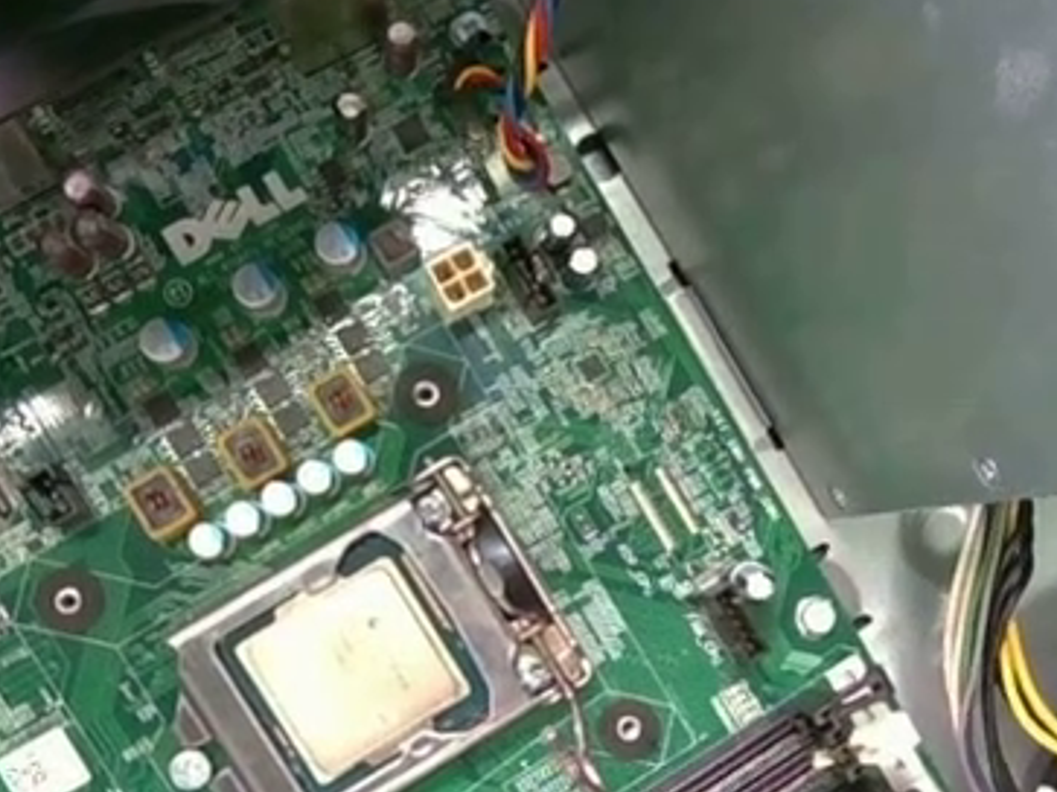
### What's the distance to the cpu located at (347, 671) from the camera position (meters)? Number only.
0.210

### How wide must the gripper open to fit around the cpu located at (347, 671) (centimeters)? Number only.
3.3

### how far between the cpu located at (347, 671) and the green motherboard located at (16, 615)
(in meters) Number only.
0.060

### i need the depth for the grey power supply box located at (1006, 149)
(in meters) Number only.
0.124

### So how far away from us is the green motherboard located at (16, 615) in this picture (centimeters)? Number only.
20.7

